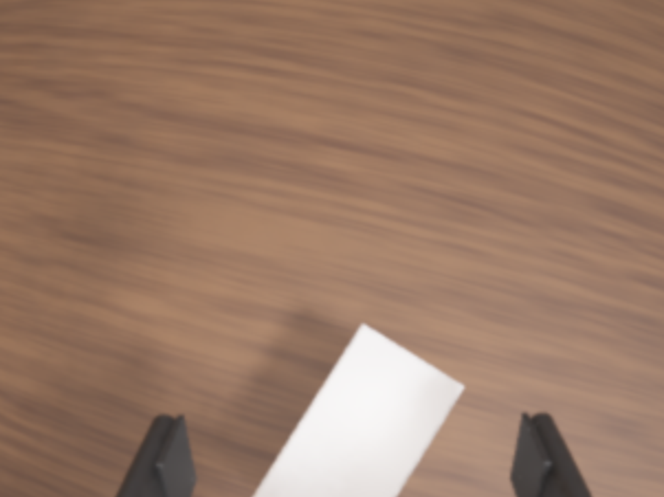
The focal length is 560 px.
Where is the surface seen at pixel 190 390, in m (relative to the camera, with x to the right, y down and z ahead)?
(-0.061, 0.059, 0.229)

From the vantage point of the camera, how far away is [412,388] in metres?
0.17

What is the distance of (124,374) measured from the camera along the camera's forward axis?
23.3 cm

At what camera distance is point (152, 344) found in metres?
0.24

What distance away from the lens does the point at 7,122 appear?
0.28 m

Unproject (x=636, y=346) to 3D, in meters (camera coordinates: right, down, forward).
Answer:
(0.133, 0.039, 0.219)

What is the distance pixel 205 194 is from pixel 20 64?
0.523ft

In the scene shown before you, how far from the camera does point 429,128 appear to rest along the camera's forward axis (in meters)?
0.26

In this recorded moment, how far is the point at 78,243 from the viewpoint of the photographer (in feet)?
0.83

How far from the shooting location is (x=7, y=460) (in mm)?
226

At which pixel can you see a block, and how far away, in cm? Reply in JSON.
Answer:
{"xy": [350, 454], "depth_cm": 16.2}

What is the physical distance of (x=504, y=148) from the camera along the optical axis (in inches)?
9.85
